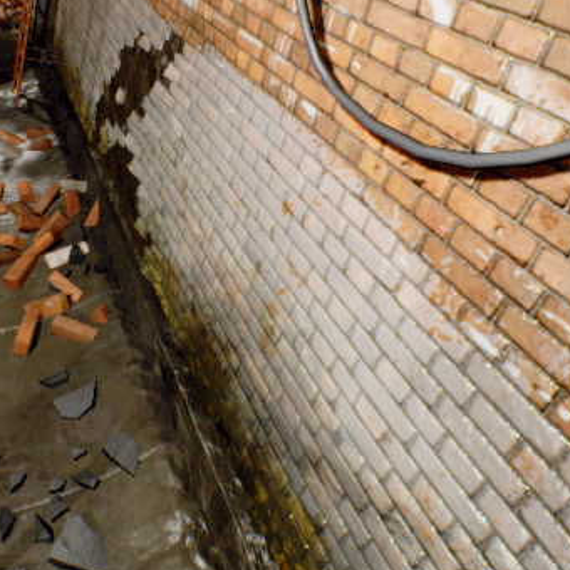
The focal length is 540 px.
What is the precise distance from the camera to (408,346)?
1867 mm

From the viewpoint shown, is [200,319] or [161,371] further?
[161,371]

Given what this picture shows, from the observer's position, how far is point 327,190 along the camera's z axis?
83.4 inches

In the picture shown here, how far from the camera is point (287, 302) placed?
2399 mm

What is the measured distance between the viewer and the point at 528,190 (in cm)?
146

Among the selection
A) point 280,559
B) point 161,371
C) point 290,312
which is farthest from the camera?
point 161,371

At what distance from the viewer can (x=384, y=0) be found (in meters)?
1.74

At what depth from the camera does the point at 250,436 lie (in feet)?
8.88

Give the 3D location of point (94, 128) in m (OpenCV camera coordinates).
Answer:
(-1.81, -1.48, 4.74)

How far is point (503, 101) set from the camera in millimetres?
1468

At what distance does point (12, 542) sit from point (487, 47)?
2.92m

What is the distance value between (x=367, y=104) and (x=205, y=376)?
5.90 feet

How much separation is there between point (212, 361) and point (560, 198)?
2.02m

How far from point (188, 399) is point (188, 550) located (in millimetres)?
685

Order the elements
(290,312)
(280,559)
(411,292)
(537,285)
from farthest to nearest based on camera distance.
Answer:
(280,559) → (290,312) → (411,292) → (537,285)

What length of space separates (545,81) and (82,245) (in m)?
3.49

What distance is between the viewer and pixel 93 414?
10.5 ft

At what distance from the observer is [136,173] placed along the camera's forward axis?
381 cm

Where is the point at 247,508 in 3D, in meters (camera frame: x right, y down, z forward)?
(-0.20, 1.01, 2.71)

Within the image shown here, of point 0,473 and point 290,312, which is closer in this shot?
point 290,312

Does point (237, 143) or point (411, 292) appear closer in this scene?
point (411, 292)

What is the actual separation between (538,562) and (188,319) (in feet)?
6.81

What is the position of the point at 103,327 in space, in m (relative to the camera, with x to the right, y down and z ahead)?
(-1.24, 0.27, 3.59)
